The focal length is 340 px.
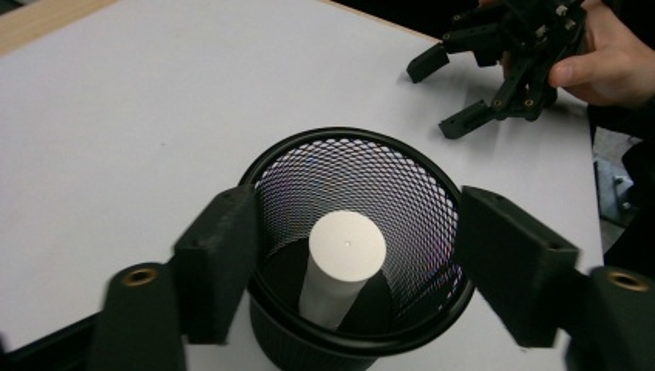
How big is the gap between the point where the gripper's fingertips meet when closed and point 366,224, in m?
0.01

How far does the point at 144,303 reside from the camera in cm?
5.6

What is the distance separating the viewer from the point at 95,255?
19.8cm

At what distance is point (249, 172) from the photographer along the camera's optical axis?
12.7cm

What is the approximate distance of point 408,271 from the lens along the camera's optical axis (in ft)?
0.57

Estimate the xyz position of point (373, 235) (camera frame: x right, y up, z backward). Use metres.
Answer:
(0.016, -0.018, -0.119)

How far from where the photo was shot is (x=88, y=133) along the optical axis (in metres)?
0.25

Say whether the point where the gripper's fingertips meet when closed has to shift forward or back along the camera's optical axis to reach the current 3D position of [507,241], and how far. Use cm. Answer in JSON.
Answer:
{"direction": "back", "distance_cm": 3.6}

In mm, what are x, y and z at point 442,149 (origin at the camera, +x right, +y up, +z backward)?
(100, 32, -292)

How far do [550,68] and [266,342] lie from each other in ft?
0.89

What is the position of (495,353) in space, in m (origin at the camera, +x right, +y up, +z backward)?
(0.098, -0.098, -0.194)

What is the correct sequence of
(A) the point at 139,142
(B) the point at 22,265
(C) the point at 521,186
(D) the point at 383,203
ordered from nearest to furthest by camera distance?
(D) the point at 383,203 → (B) the point at 22,265 → (A) the point at 139,142 → (C) the point at 521,186

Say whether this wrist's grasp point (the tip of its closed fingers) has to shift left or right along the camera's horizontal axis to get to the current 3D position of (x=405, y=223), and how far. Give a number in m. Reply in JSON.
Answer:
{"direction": "right", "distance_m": 0.029}

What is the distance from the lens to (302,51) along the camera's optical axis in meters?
0.35

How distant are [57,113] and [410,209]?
278mm

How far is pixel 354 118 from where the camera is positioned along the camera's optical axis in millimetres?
300

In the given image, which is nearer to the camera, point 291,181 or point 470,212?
point 470,212

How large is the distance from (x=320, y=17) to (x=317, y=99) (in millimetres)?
151

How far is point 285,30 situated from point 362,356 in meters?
0.36

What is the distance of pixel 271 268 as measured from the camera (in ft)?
0.67

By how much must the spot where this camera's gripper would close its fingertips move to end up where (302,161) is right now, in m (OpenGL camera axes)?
(-0.021, 0.018, -0.034)

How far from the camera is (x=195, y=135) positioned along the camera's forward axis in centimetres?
26.5

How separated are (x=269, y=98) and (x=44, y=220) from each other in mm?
185

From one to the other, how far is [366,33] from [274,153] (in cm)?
31.6

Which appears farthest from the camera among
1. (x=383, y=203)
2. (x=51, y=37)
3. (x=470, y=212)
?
(x=51, y=37)

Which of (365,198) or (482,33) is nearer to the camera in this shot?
(365,198)

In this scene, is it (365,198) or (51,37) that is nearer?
(365,198)
